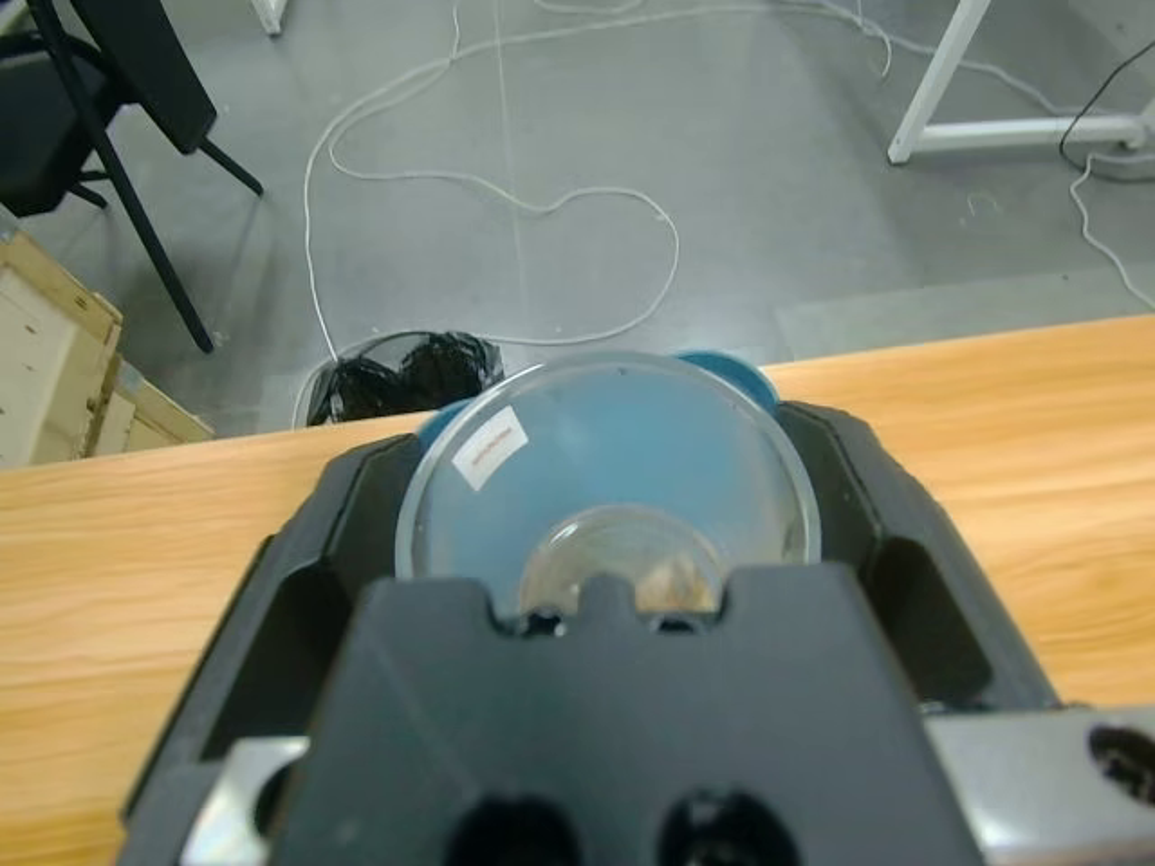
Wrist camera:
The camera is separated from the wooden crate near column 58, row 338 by 73 centimeters.
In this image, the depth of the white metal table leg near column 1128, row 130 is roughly 141 centimeters.
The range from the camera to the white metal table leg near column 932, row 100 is 128 centimeters.
